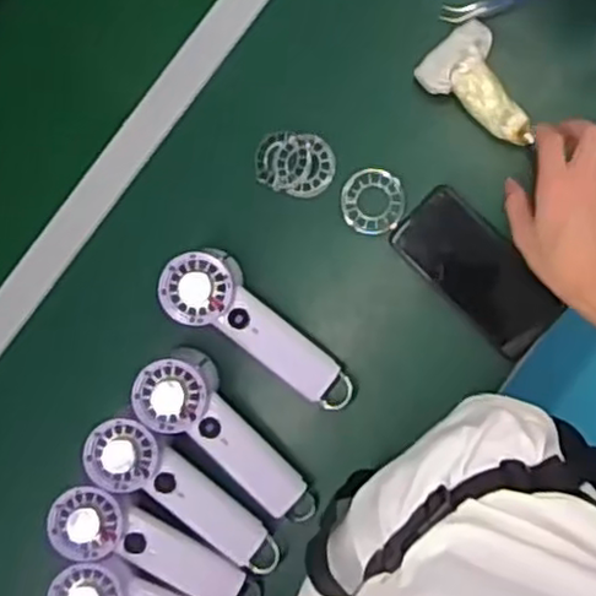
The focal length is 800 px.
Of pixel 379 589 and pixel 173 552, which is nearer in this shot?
pixel 379 589

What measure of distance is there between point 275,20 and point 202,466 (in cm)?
41.4

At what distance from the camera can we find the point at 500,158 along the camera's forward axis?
2.335 feet

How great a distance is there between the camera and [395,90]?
2.405 ft

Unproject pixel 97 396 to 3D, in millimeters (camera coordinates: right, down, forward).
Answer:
(-188, 90, 809)

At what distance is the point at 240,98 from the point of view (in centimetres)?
75.4

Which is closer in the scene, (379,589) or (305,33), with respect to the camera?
(379,589)

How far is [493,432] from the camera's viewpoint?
546 mm

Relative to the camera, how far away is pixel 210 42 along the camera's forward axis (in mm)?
757

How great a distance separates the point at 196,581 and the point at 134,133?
41.5cm

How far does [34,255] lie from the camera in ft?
2.66

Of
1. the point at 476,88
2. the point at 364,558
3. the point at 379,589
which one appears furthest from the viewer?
the point at 476,88

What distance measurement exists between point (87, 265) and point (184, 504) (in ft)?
0.80

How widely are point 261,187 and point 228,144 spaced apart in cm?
5.2

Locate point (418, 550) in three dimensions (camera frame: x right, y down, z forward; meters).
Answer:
(0.074, 0.149, 0.496)

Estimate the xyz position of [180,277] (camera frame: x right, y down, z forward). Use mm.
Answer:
(-100, -21, 717)

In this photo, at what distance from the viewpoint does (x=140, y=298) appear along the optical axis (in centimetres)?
79.1

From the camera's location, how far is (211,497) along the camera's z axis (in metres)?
0.75

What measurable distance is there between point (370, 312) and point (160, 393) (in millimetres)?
200

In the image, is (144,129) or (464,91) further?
(144,129)

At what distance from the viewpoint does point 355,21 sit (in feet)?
2.41

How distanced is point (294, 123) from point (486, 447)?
0.36 meters

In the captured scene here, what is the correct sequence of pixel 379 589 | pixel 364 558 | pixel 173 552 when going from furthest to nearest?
1. pixel 173 552
2. pixel 364 558
3. pixel 379 589
